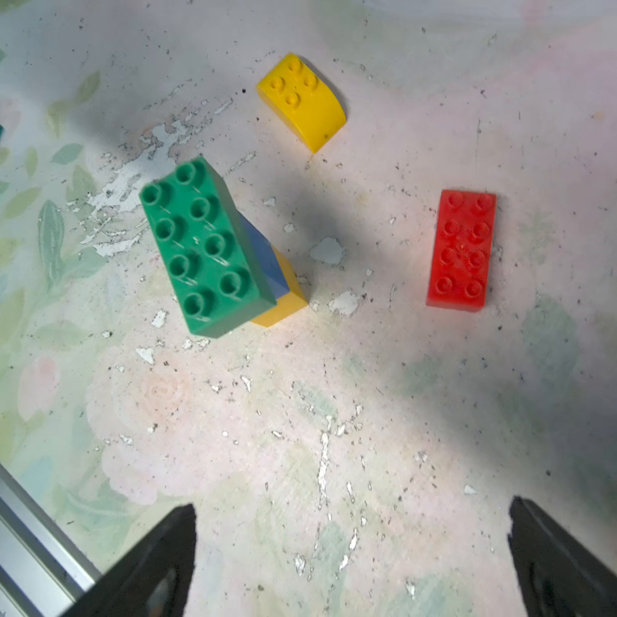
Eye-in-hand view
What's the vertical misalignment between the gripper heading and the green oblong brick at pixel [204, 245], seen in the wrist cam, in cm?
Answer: 5.1 centimeters up
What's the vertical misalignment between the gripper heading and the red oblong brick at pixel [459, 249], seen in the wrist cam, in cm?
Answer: 3.1 centimeters up
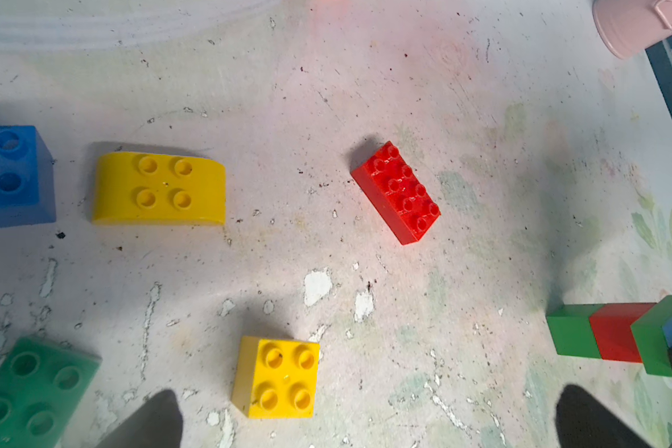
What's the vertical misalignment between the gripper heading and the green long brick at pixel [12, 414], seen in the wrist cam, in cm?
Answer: 5.4 centimeters down
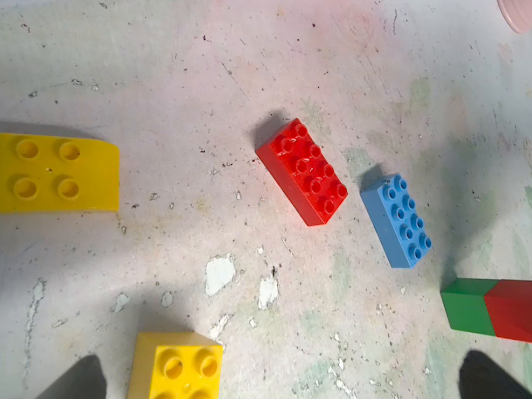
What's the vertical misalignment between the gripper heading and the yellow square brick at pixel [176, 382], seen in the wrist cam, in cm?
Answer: 6.2 centimeters down
